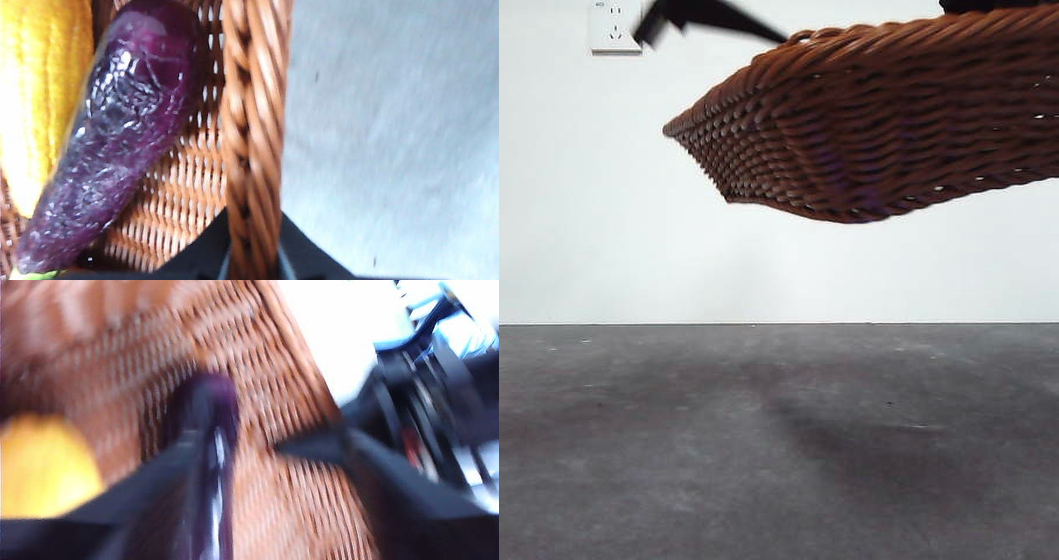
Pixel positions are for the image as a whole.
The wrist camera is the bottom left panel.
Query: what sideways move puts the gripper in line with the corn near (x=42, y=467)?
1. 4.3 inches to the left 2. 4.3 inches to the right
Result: 1
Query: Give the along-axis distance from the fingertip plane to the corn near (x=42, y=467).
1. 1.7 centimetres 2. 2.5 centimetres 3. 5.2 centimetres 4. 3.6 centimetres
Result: 4
